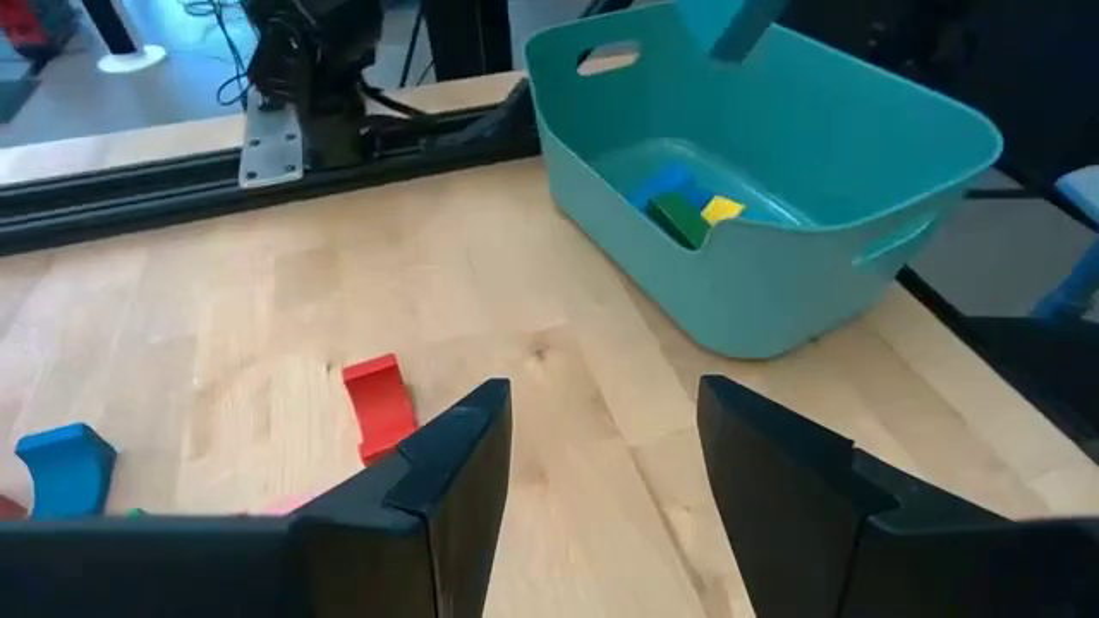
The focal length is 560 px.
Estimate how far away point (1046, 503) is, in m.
0.280
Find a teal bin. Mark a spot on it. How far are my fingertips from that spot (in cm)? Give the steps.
Where the fingertips would meet: pixel (605, 411), depth ≈ 11.0 cm
Teal bin: pixel (754, 155), depth ≈ 45.8 cm
Forward = object depth − fingertip depth = 45.8 − 11.0 = 34.8 cm
Right of the fingertips ≈ 15.6 cm
Down from the fingertips ≈ -15.1 cm
Total distance = √(forward² + right² + down²) = √(34.8² + 15.6² + (-15.1)²) = 41.0 cm
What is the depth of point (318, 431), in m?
0.314
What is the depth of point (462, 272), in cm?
40.5
